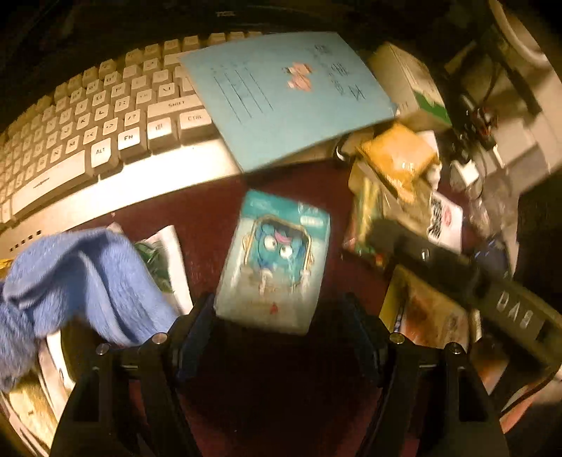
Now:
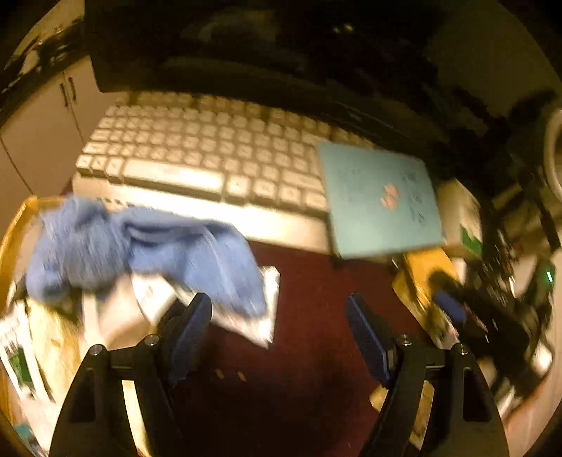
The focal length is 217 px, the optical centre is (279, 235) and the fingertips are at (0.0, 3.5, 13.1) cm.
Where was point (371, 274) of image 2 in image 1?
[313, 178]
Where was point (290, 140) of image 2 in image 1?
[150, 71]
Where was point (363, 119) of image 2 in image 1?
[240, 12]
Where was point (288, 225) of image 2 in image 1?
[172, 164]
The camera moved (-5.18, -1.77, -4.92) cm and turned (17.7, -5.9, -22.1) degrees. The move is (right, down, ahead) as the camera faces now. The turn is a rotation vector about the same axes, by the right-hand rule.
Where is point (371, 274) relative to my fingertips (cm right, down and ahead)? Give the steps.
In image 1: (313, 178)
Lens distortion: too large to triangulate
Depth ≈ 20.0 cm
Right of the camera ≈ 9.2 cm
Down from the camera ≈ 3.9 cm
From the fingertips = (right, down, depth) − fingertips = (9.2, 3.9, 20.0) − (0.0, 3.5, 13.1) = (9.2, 0.4, 6.9) cm
Between the fingers? no
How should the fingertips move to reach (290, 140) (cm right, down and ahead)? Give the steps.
In image 1: (150, 71)
Lens distortion: too large to triangulate
Depth ≈ 21.0 cm
Right of the camera ≈ 1.2 cm
Down from the camera ≈ -9.9 cm
From the fingertips = (right, down, depth) − fingertips = (1.2, -9.9, 21.0) − (0.0, 3.5, 13.1) = (1.2, -13.4, 7.9) cm
Between the fingers? no
